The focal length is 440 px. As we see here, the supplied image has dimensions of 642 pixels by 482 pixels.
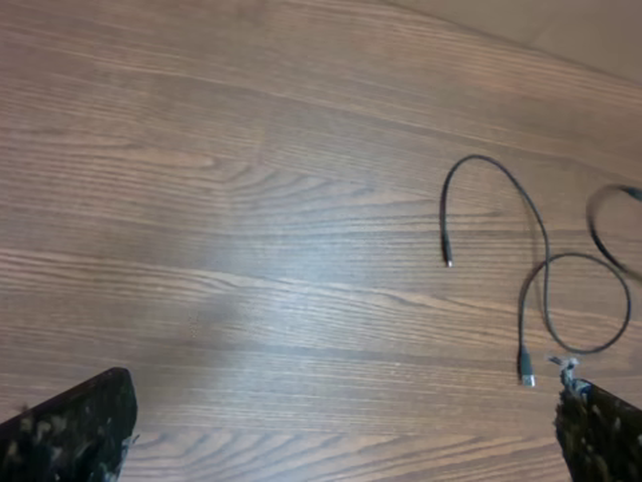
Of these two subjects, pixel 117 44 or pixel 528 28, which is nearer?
pixel 117 44

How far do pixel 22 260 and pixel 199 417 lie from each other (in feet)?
0.75

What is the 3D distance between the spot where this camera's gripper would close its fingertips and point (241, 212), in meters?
0.41

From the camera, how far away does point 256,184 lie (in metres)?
0.49

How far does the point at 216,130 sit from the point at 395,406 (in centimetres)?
37.2

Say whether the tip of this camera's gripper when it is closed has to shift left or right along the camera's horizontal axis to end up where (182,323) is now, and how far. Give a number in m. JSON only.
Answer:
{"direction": "left", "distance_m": 0.147}

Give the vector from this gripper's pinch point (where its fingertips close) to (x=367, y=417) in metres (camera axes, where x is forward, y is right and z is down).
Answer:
(0.391, 0.046, 0.164)

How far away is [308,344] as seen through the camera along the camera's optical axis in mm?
482

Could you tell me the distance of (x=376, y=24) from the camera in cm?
56.1

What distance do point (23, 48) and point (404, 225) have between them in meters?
0.45

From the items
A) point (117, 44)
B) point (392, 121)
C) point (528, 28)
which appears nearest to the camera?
point (117, 44)

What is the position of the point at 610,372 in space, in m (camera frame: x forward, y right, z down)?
(0.572, 0.403, 0.184)

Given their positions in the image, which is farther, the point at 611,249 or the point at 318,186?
the point at 611,249

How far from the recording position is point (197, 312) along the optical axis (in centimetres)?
46.0

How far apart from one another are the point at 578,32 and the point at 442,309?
1.417 ft

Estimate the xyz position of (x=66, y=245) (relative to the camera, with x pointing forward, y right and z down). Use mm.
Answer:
(441, -248, 5)

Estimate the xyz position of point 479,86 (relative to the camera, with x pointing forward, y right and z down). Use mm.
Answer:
(587, 220, -215)

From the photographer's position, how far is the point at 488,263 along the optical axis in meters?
0.55

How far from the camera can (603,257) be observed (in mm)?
598

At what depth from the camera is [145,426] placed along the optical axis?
1.426 feet

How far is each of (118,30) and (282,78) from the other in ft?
0.59

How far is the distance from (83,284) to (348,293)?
27.1cm

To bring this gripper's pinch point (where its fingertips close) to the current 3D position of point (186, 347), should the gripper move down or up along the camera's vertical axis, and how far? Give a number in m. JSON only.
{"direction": "down", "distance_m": 0.074}

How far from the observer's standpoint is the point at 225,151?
1.613ft

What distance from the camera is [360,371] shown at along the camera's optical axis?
0.49m

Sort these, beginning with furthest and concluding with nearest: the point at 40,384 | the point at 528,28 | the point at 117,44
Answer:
the point at 528,28 > the point at 117,44 > the point at 40,384
